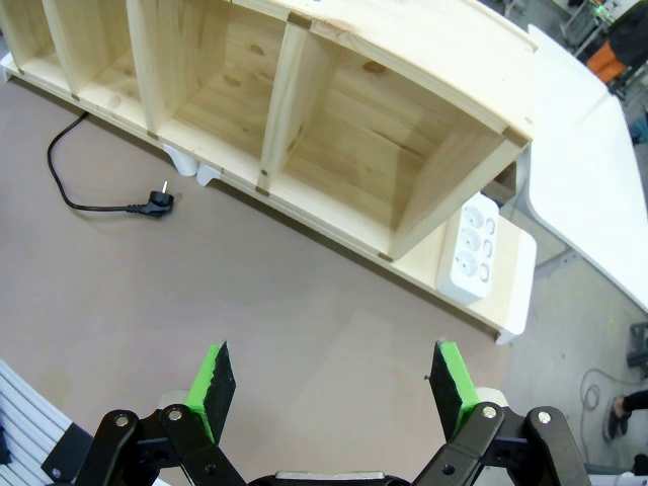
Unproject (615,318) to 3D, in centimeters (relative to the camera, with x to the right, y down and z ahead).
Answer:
(198.8, 45.6, 192.8)

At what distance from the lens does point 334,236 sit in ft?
1.659

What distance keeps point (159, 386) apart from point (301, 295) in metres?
0.231

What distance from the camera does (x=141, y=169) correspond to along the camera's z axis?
52.1 cm

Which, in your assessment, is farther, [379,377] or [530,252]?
[530,252]

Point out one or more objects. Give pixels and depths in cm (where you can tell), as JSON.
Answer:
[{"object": "cable", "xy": [61, 182]}, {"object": "power strip", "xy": [472, 248], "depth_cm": 50.4}]

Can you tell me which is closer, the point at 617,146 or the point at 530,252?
the point at 530,252

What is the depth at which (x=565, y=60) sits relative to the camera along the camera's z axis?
1.204 m

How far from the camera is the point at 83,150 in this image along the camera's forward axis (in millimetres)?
507

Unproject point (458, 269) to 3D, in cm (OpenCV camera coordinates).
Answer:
(18.3, 2.5, 48.2)

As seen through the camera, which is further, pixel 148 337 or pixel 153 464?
pixel 148 337

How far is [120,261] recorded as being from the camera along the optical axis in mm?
463

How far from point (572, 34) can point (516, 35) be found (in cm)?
412.7

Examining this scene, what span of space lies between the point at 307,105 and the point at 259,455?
439 millimetres

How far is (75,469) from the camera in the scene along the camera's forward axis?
1.410ft

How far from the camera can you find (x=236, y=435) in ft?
1.371

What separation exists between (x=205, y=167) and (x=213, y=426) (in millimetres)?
450

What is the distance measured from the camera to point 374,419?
1.538ft
